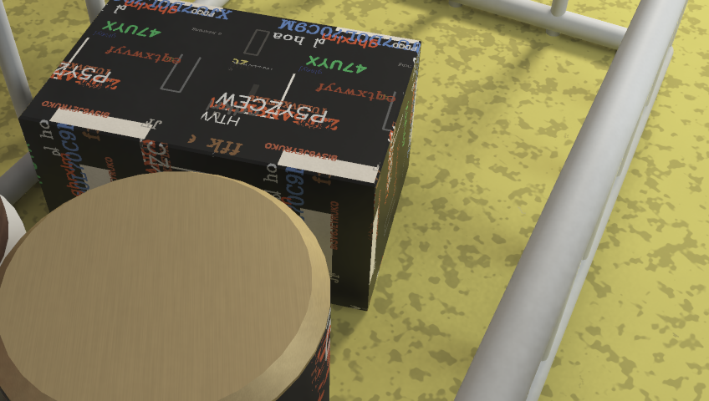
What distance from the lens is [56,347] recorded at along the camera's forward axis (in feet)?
0.570

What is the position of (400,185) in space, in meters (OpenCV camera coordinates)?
(0.018, -0.006, 0.346)

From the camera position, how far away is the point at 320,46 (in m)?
0.316

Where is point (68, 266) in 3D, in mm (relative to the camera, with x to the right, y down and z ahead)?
(-62, 14, 188)

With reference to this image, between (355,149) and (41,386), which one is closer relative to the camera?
(41,386)

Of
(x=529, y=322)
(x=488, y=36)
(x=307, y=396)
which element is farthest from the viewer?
(x=488, y=36)

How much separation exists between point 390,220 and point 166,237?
0.154 meters

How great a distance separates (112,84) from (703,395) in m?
0.228

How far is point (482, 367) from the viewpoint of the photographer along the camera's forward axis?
0.152 meters

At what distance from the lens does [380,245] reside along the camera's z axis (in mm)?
315

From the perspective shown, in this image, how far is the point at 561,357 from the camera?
30.6 centimetres

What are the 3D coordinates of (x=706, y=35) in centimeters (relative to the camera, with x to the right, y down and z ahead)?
(17.9, -8.4, 44.1)

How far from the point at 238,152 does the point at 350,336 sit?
0.080 metres

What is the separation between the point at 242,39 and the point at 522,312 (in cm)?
19.1

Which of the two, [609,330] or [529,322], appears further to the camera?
[609,330]

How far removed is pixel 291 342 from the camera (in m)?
0.176

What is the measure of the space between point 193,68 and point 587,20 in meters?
0.212

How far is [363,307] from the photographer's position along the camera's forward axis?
1.033 ft

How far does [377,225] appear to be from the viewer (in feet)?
0.964

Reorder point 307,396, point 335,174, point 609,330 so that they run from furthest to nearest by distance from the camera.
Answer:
point 609,330, point 335,174, point 307,396

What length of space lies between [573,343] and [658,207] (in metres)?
0.082

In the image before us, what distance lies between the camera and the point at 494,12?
1.449ft

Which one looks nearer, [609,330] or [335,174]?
[335,174]
